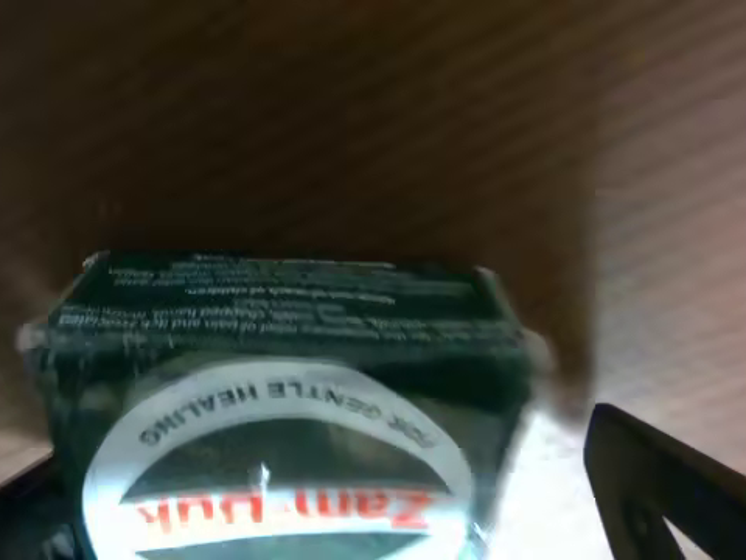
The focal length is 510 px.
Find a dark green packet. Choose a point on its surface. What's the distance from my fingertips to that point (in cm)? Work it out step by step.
Where the fingertips would meet: pixel (341, 463), depth ≈ 9.5 cm
Dark green packet: pixel (286, 397), depth ≈ 6.1 cm
Forward = object depth - fingertip depth = 6.1 - 9.5 = -3.4 cm
Right of the fingertips ≈ -0.6 cm
Down from the fingertips ≈ -2.0 cm
Straight-line distance = √(forward² + right² + down²) = √((-3.4)² + (-0.6)² + (-2.0)²) = 4.0 cm
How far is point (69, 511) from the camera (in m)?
0.07
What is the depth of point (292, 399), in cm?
6.1
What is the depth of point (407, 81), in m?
0.07
